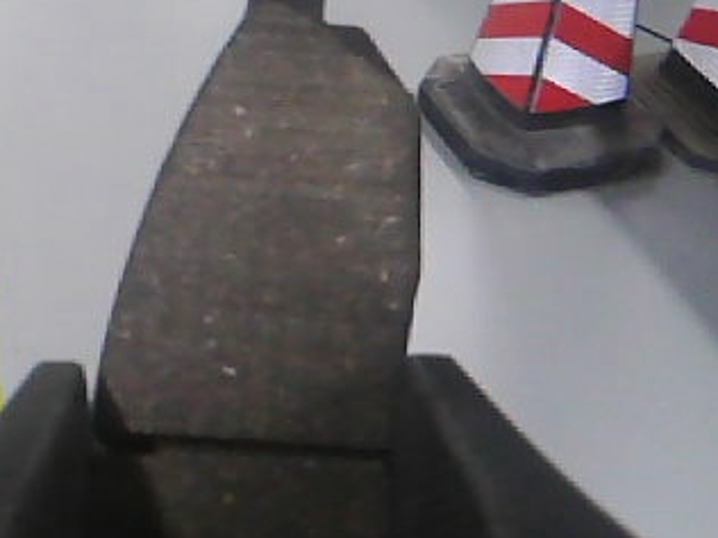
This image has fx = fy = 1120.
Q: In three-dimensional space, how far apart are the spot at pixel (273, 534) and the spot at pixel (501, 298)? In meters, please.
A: 1.56
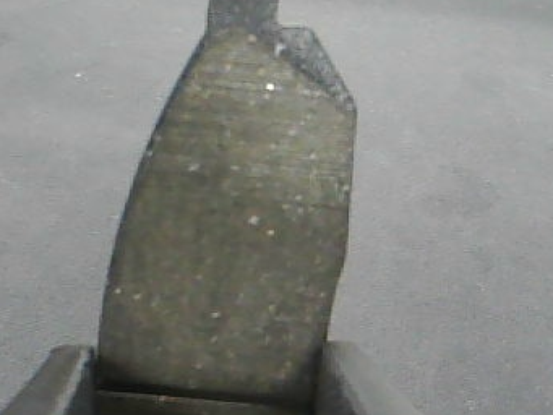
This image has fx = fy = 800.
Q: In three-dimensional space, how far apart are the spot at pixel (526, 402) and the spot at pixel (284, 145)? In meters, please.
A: 0.35
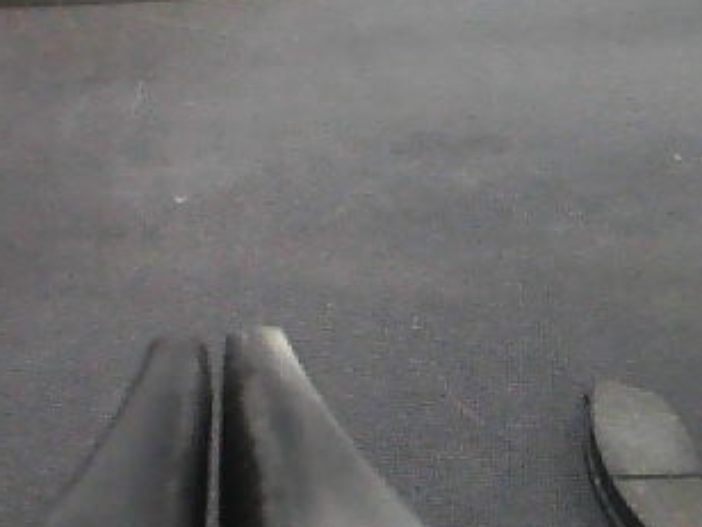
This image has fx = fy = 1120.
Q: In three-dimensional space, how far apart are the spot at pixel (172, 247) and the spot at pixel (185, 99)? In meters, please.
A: 0.22
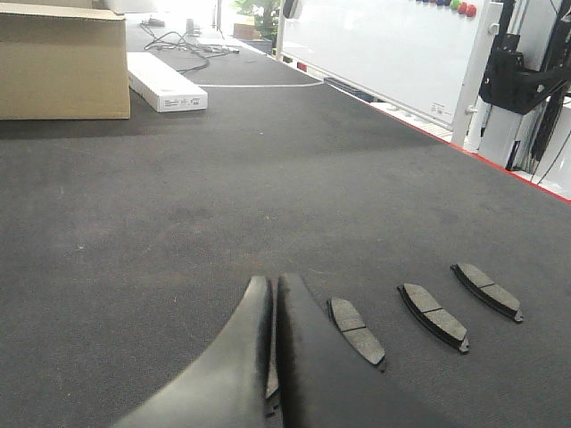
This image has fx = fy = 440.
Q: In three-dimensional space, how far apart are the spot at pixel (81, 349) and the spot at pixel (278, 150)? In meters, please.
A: 0.65
